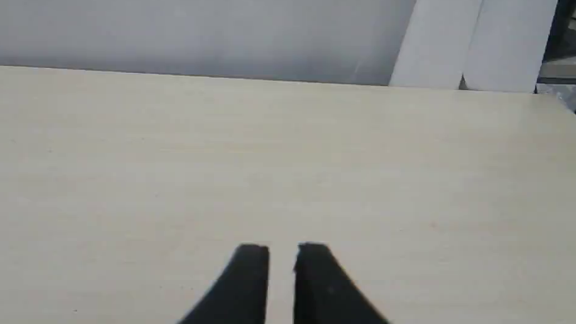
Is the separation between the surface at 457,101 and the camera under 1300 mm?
yes

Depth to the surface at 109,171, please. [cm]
47 cm

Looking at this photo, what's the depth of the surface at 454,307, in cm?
38 cm

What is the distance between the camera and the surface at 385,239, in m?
0.44 m

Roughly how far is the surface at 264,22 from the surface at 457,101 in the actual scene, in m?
0.27 m

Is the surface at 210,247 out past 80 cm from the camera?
no

